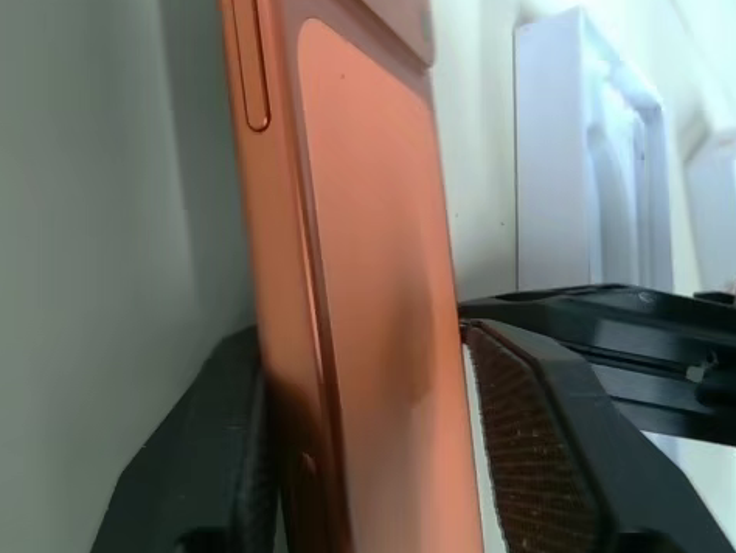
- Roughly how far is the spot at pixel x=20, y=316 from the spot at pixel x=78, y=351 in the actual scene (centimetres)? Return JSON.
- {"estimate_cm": 0.8}
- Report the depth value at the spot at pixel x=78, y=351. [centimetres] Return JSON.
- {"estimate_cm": 7.7}
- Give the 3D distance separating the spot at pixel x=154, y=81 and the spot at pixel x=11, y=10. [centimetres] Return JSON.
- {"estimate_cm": 2.1}
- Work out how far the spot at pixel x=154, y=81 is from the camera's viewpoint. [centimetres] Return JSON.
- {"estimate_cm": 9.1}
